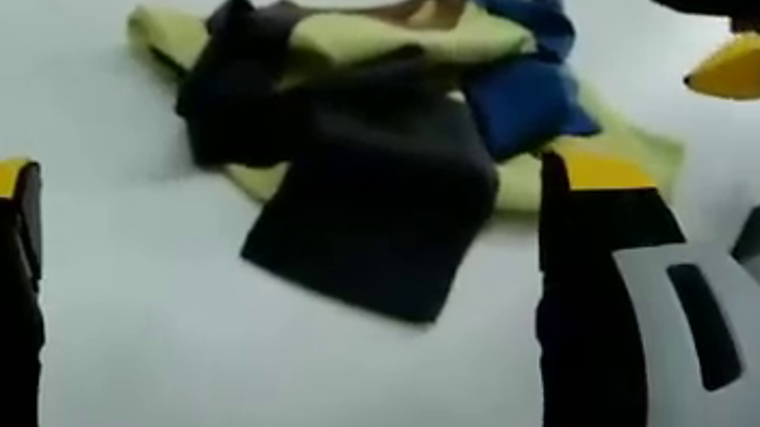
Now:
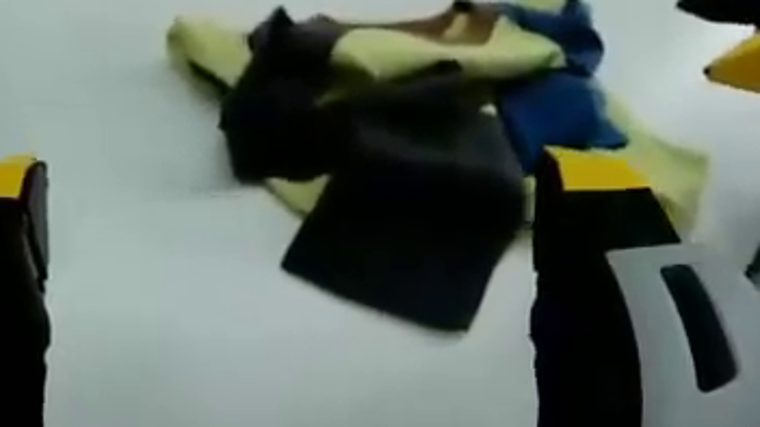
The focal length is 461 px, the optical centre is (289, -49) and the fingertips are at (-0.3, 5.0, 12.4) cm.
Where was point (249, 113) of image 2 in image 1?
[206, 98]
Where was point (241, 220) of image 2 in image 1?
[200, 208]
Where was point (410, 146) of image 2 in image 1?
[371, 132]
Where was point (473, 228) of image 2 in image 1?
[438, 216]
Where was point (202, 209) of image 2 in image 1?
[162, 197]
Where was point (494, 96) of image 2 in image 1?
[461, 82]
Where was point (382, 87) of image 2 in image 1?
[342, 72]
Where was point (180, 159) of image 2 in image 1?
[141, 147]
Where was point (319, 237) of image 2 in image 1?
[279, 225]
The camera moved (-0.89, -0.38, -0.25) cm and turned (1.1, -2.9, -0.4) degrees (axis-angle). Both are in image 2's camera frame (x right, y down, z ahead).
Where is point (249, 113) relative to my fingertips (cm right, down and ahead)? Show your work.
Same point in image 1: (206, 98)
Lens distortion: too large to triangulate
Depth by eye ≈ 19.6 cm
Right of the camera ≈ -1.8 cm
Down from the camera ≈ 7.2 cm
From the fingertips = (right, down, depth) − fingertips = (-1.8, 7.2, 19.6) − (-0.3, 5.0, 12.4) = (-1.5, 2.2, 7.2) cm
Is that point where the fingertips would close? no
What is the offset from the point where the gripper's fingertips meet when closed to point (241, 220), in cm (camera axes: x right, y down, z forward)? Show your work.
Same point in image 1: (200, 208)
Lens distortion: too large to triangulate
Depth by eye ≈ 17.7 cm
Right of the camera ≈ -2.1 cm
Down from the camera ≈ 11.8 cm
From the fingertips = (right, down, depth) − fingertips = (-2.1, 11.8, 17.7) − (-0.3, 5.0, 12.4) = (-1.8, 6.8, 5.3) cm
Is that point where the fingertips would close? no
